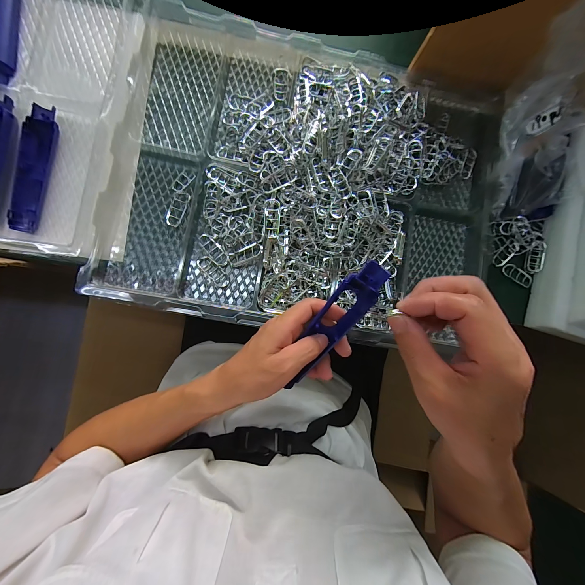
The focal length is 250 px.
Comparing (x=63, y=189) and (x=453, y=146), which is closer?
(x=63, y=189)

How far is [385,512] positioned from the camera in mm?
260

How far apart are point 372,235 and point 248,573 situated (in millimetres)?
395

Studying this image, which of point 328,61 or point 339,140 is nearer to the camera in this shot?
point 339,140

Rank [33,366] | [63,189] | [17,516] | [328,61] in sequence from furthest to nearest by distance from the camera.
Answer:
[33,366], [328,61], [63,189], [17,516]

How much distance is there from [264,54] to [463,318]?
48.8 centimetres

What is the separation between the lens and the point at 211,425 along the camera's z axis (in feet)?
1.071

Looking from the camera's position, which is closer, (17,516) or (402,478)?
(17,516)

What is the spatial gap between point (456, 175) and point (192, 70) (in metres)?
0.446

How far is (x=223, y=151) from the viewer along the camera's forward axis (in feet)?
1.233

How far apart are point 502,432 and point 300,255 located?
271 mm

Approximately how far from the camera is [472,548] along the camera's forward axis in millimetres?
272

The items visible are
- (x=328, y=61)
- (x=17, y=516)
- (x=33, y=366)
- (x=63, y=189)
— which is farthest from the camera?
(x=33, y=366)

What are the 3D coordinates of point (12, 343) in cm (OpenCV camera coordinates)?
(-69.4, 12.6, 63.1)

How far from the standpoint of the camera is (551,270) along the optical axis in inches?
15.39

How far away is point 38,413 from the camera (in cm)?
64.3

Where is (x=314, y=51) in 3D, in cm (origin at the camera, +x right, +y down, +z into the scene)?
(3.5, -37.2, 39.3)

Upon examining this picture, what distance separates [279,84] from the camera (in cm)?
39.7

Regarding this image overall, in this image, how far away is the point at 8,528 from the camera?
199 millimetres

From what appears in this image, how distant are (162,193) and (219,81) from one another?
0.196 m

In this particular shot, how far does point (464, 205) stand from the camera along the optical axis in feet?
1.360

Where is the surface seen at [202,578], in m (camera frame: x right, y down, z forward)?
(-0.068, 0.218, 0.194)

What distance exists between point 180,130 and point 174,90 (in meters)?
0.067
